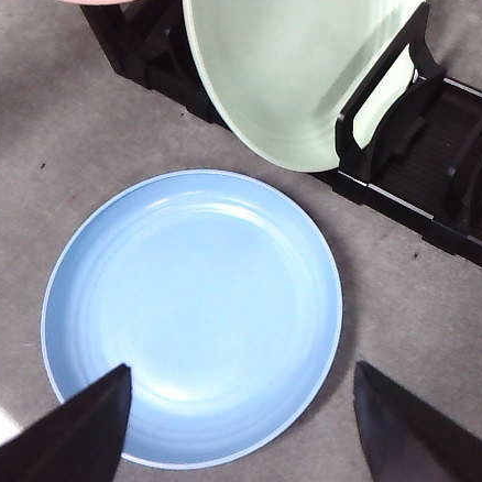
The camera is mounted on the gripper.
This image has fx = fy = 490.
remaining stroke from the gripper tips to the green plate located at (288,75): 9.9 inches
end effector lateral offset to the blue plate located at (193,310): Left: 1.3 inches
forward reach from the fingertips to the blue plate located at (193,310): 8.0 inches
required lateral move for the green plate located at (288,75): Right
